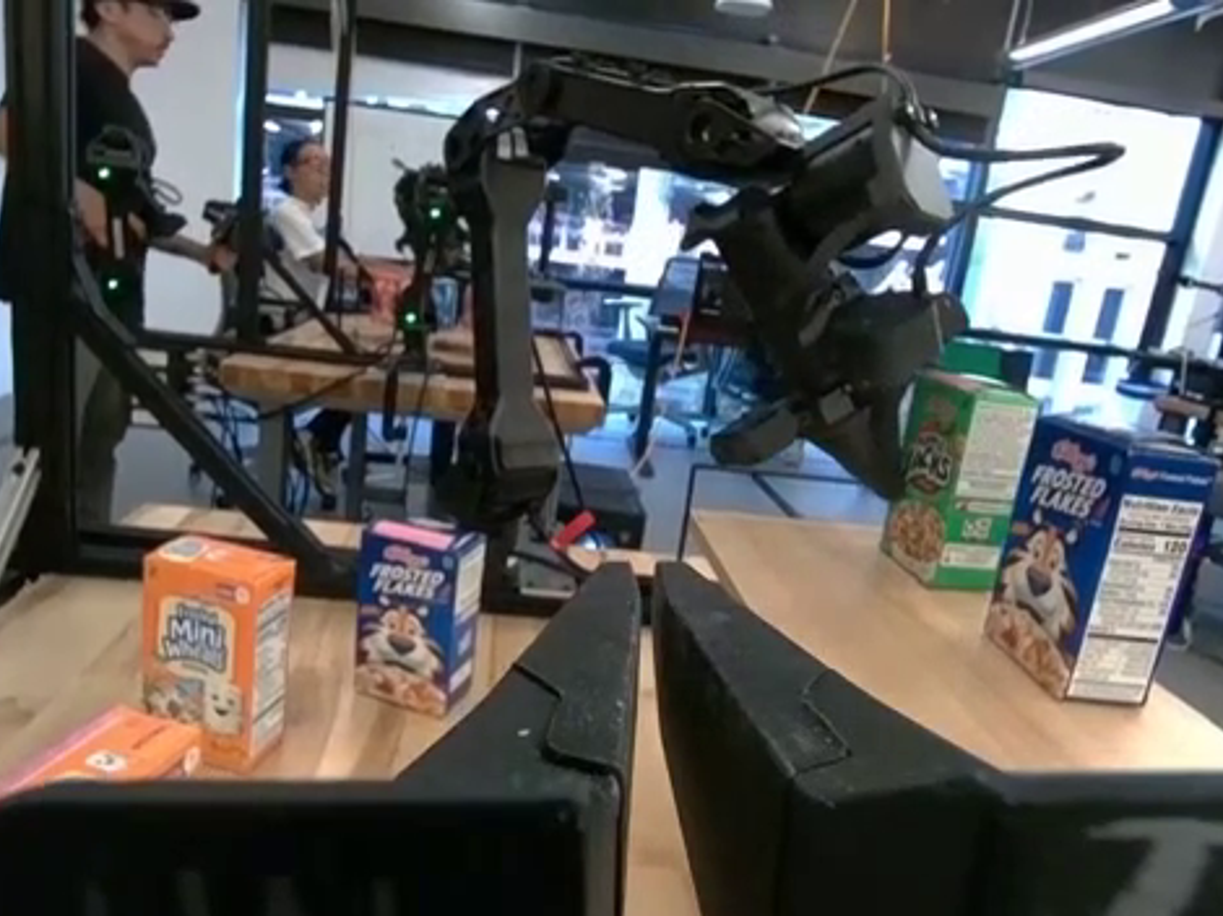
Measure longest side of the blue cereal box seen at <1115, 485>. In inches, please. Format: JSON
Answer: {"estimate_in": 4.8}
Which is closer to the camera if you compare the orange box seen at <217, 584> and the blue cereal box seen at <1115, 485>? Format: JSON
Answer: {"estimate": "blue cereal box"}
